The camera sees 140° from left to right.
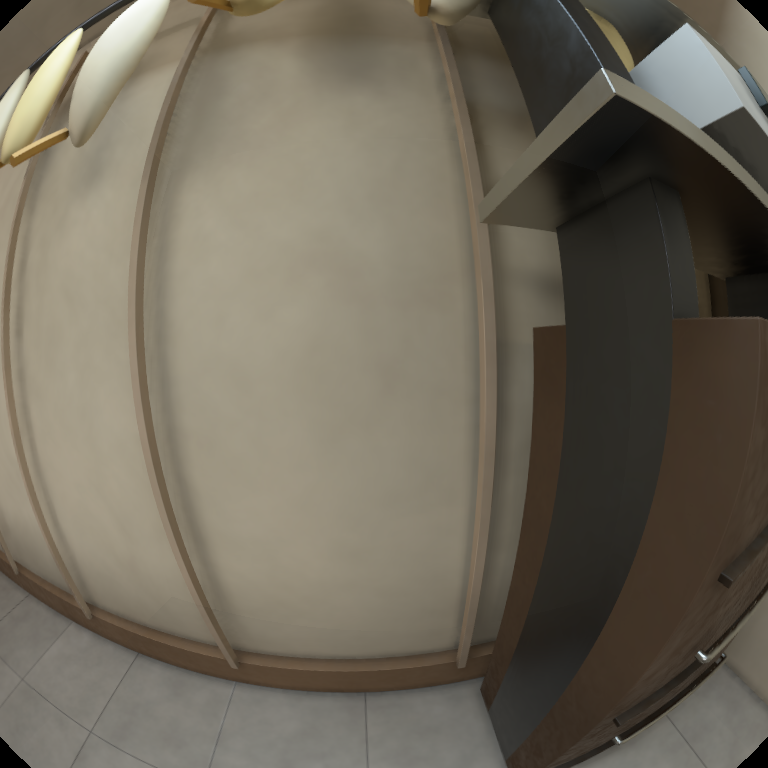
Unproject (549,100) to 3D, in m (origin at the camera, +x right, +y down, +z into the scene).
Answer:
(0.253, -0.434, 0.292)

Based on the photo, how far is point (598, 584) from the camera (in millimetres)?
294

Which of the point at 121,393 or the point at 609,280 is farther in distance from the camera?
the point at 121,393

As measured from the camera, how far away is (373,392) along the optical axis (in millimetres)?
602

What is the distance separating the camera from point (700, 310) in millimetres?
632

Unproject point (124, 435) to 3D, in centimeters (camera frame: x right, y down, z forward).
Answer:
(-63.6, 12.6, 57.9)

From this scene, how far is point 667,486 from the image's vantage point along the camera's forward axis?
0.700 feet

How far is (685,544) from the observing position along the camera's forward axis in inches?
6.82

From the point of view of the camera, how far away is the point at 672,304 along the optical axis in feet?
0.673

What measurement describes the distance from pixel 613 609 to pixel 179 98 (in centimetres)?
139.2

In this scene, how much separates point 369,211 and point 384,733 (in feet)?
4.477

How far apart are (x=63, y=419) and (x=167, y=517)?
47.8 centimetres

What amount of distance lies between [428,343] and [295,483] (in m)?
0.393

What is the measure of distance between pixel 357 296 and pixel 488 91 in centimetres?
66.7

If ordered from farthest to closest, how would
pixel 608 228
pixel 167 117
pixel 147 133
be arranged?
1. pixel 147 133
2. pixel 167 117
3. pixel 608 228

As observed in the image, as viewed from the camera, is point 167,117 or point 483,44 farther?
point 483,44

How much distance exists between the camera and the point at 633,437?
0.272 meters

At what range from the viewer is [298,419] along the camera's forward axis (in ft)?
1.968

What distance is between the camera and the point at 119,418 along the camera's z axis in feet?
1.882

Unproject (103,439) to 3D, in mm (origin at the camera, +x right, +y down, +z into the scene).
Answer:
(-727, 144, 576)

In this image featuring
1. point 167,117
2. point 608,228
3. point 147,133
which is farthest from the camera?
point 147,133

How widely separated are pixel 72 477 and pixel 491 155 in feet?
4.675
